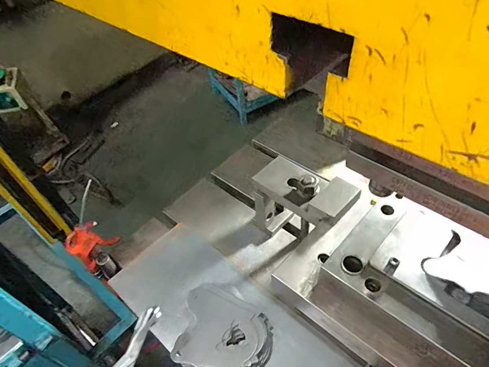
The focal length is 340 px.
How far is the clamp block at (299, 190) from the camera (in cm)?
64.4
